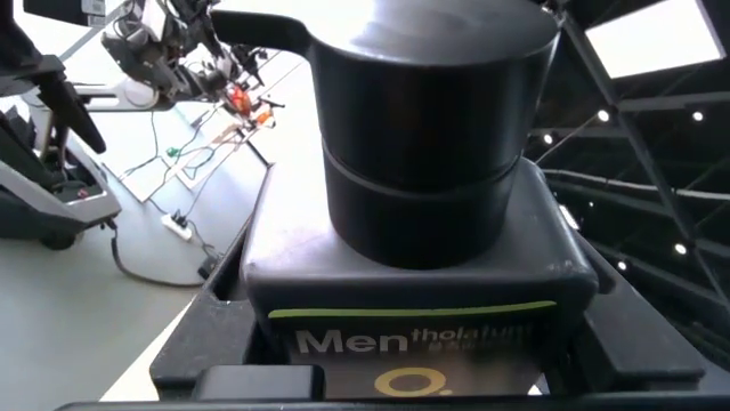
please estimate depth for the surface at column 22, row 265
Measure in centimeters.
~122.0 centimeters
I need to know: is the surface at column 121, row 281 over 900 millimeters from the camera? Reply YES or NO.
YES
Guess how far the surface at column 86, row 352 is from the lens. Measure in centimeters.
~118.4 centimeters
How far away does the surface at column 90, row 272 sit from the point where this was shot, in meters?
~1.423 meters
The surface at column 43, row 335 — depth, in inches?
~43.9 inches
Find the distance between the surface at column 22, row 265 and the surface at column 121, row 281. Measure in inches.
~13.6 inches
